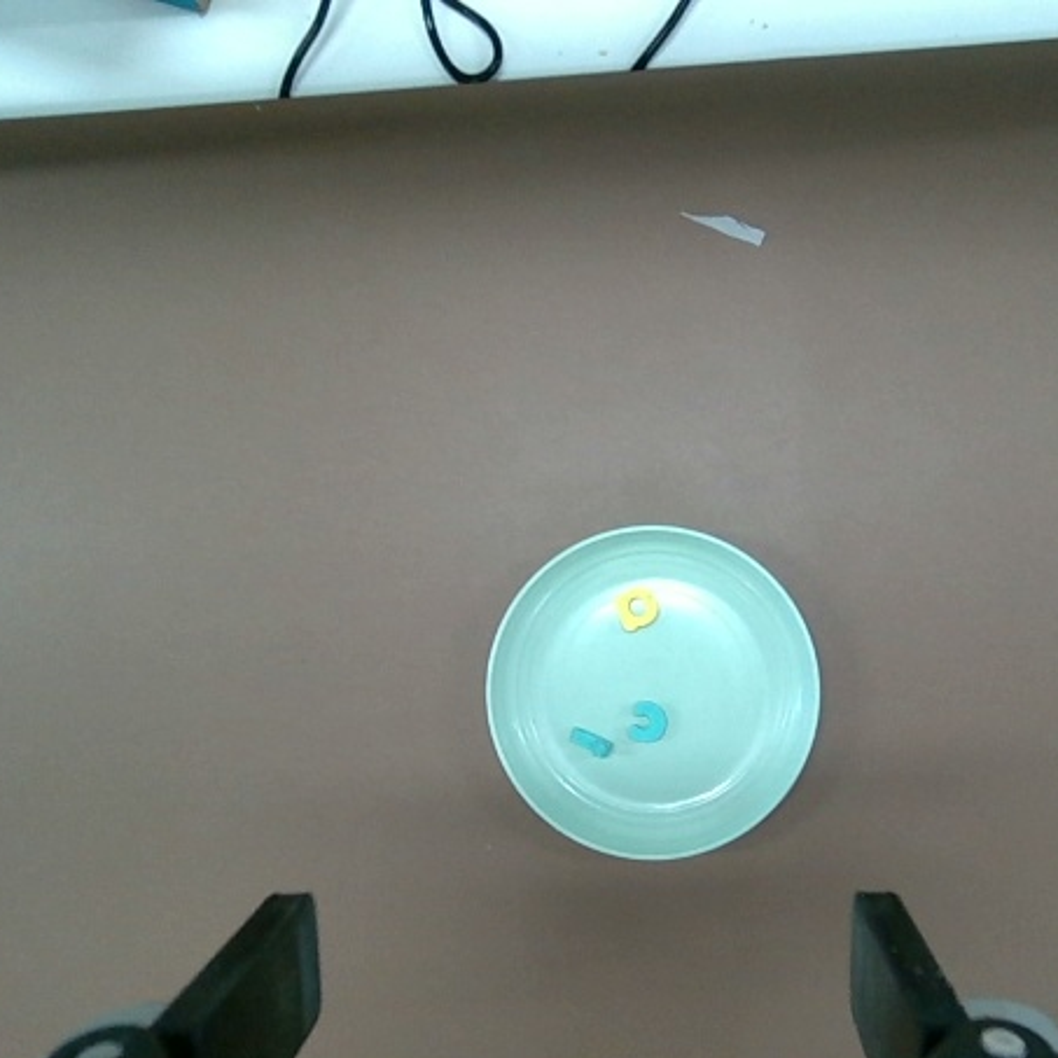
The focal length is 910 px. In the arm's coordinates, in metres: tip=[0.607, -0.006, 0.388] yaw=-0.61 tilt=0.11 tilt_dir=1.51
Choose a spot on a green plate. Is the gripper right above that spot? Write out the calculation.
Green plate: at (650, 666)
Spot straight below the gripper: (665, 674)
Offset right in the image ≈ -0.010 m
Offset up in the image ≈ 0.005 m
Image right, in the arm's axes = (cos(yaw), sin(yaw)) = (cos(-0.61), sin(-0.61)) = (0.820, -0.573)
Image up, in the arm's axes = (-sin(yaw), cos(yaw)) = (0.573, 0.820)
Move = offset right × image right + offset up × image up = -0.010 × (0.820, -0.573) + 0.005 × (0.573, 0.820) = (-0.005, 0.010) m
Goal = tip + move = (0.607, -0.006) + (-0.005, 0.010) = (0.602, 0.004) m
Length of the move = √((-0.005)² + 0.010²) = 0.011 m
Lined up (within 0.02 m)? 0.011 < 0.02, so yes
